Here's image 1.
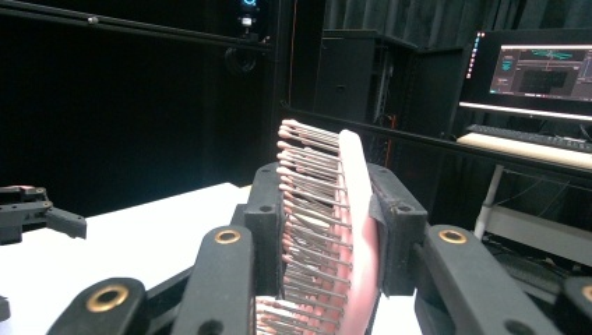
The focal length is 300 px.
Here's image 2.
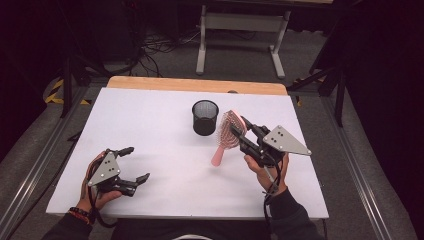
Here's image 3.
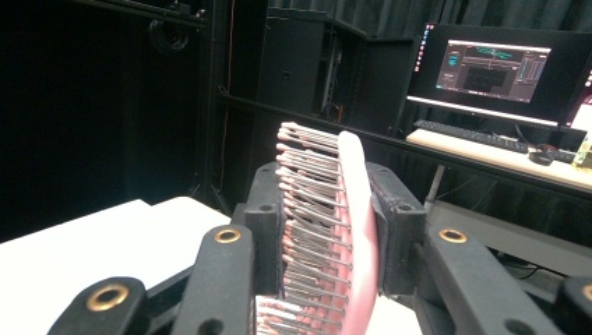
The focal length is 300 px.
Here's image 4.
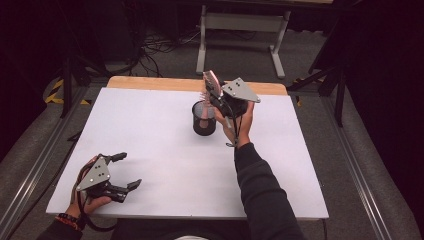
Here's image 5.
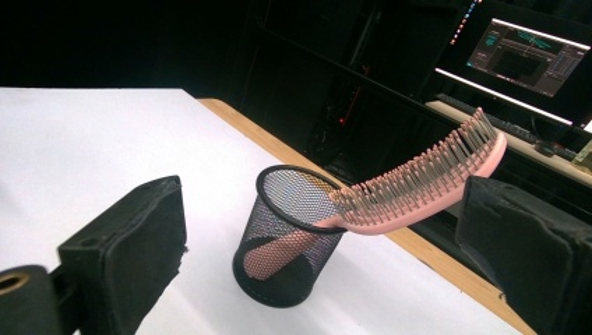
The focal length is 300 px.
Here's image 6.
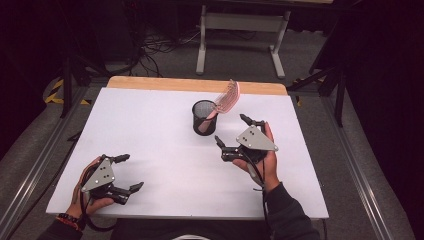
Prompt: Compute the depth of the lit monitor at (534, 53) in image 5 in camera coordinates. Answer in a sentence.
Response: The depth of the lit monitor at (534, 53) in image 5 is 123.3 centimetres.

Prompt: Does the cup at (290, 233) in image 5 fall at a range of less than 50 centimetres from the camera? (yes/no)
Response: yes

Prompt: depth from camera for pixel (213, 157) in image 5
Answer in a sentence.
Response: From the lens, pixel (213, 157) in image 5 is about 44.5 centimetres away.

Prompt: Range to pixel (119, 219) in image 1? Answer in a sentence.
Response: Pixel (119, 219) in image 1 has a depth from the camera of 51.4 centimetres.

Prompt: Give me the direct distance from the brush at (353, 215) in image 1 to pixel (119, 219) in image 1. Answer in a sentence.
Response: Taking depth into account, the brush at (353, 215) in image 1 and pixel (119, 219) in image 1 are 53.6 centimetres apart.

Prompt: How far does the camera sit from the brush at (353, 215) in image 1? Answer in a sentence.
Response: The depth of the brush at (353, 215) in image 1 is 8.7 centimetres.

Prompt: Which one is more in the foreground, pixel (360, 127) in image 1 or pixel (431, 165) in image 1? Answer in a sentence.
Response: Between pixel (360, 127) in image 1 and pixel (431, 165) in image 1, the lens is nearest to pixel (360, 127) in image 1.

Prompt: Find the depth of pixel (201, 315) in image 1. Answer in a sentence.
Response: Relative to the camera, pixel (201, 315) in image 1 sits at a depth of 4.8 centimetres.

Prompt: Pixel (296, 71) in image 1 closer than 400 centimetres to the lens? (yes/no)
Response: yes

